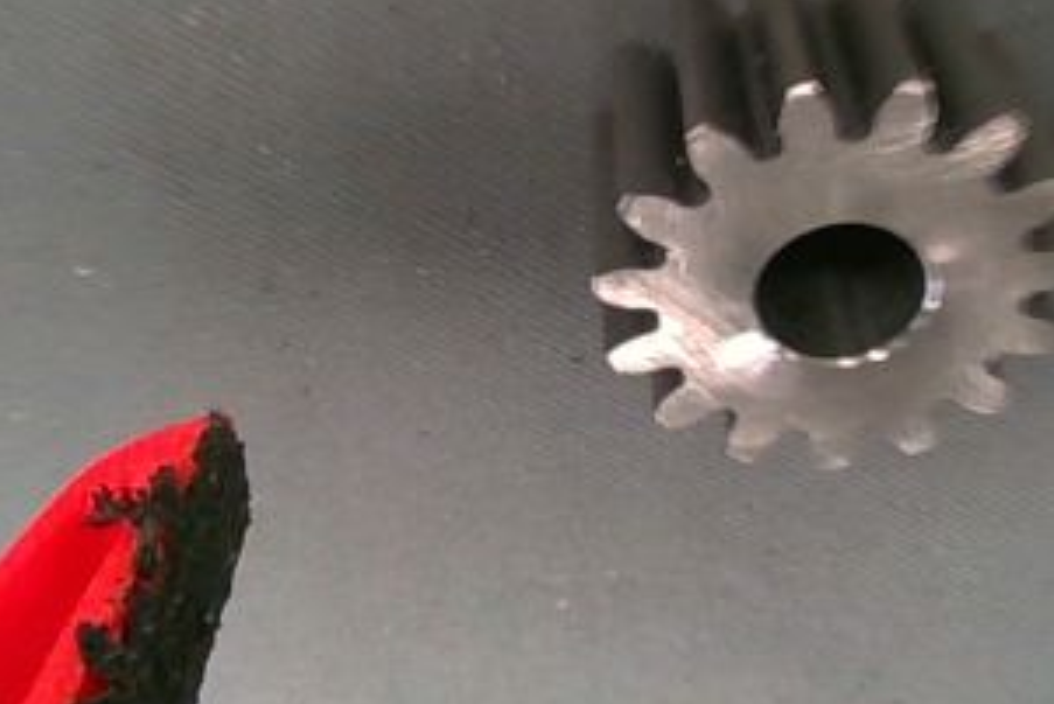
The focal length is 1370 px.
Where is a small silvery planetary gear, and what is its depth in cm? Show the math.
Pixel: (835, 257)
Endpoints: (609, 194), (1049, 224)
Apparent size = √((1049 − 609)² + (224 − 194)²) = 441 px
Real size ≈ 3.5 cm
Distance = focal length × real size ÷ apparent size = 1370 × 3.5 ÷ 441 = 10.9 cm
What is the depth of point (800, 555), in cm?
16.8
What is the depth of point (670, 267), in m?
0.111
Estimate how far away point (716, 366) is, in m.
0.117
